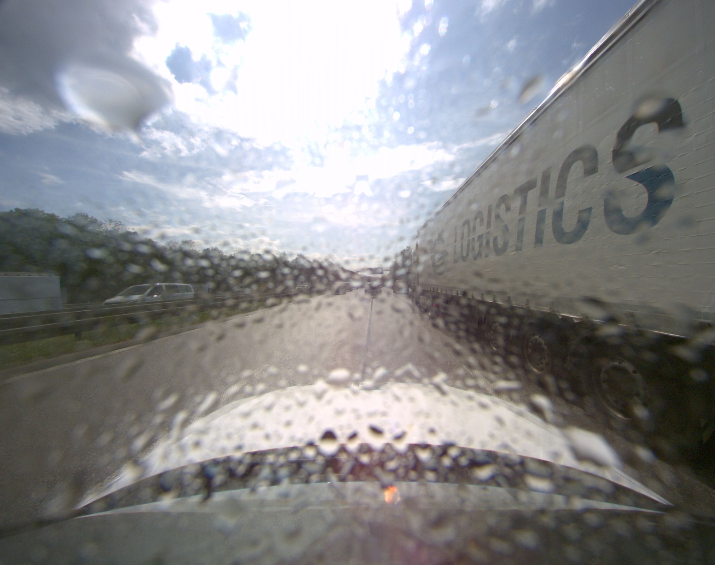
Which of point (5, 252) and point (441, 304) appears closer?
point (441, 304)

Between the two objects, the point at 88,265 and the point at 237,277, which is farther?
the point at 237,277

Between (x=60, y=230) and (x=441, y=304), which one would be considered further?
(x=60, y=230)

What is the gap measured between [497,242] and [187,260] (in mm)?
92934

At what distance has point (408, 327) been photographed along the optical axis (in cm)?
889

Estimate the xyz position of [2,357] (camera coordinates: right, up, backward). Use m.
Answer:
(-7.02, -1.48, -5.22)

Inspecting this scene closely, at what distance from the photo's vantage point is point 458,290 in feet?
23.7

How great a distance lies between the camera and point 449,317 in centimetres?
1014

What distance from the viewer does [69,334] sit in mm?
6367

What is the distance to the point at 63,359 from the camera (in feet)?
19.2

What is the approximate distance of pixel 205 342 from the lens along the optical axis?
6994 mm

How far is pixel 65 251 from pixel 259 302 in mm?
40478

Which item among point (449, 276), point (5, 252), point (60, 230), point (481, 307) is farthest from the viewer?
point (60, 230)

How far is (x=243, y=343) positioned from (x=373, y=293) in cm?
1996

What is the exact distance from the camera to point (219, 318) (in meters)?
12.1

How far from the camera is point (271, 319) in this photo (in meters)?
11.6

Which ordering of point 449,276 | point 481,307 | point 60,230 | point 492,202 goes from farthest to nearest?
point 60,230 > point 449,276 > point 481,307 > point 492,202

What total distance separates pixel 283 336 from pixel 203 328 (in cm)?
365

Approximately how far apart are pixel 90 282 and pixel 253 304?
13.2 m

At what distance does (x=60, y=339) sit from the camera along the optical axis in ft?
22.9

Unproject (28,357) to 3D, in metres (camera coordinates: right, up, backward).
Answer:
(-6.85, -1.56, -5.48)

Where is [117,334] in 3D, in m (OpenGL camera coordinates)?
(-6.83, -1.46, -7.45)

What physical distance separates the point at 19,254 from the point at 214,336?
4163 centimetres
